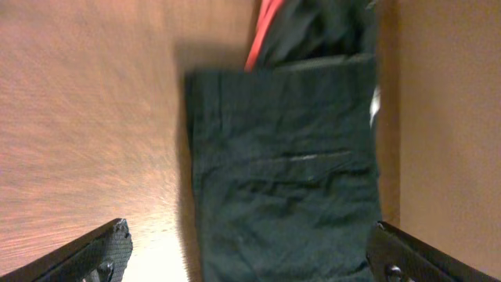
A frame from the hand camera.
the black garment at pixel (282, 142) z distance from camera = 285 mm.
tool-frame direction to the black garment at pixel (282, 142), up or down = Down.
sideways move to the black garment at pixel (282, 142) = 38 mm to the right.
